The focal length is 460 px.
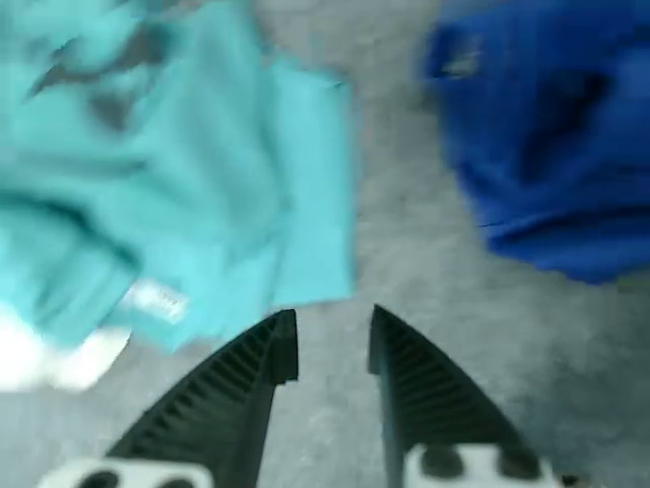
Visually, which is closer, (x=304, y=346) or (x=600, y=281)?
(x=600, y=281)

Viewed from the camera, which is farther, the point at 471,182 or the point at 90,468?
the point at 471,182

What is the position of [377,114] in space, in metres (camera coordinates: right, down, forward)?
(0.026, -0.064, 0.226)

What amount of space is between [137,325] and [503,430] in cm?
21.8

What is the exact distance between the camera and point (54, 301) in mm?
231

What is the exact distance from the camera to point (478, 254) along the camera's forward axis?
232 millimetres

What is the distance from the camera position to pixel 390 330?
0.121 metres

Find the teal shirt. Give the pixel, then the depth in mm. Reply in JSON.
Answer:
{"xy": [174, 182], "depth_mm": 213}

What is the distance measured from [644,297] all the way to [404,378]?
18.3cm

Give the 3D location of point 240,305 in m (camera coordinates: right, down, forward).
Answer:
(-0.045, 0.032, 0.243)

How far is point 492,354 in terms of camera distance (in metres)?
0.238

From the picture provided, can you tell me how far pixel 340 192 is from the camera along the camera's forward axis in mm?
233

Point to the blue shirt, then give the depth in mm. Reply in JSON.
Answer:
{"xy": [549, 132], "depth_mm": 206}

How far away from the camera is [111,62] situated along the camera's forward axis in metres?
0.209

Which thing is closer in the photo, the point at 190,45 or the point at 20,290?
the point at 190,45

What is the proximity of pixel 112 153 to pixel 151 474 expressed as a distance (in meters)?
0.171

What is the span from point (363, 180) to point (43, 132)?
147 millimetres

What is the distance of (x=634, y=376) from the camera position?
226 millimetres

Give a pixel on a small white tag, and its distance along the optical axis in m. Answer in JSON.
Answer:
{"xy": [151, 301], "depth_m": 0.254}

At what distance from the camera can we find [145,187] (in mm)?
211
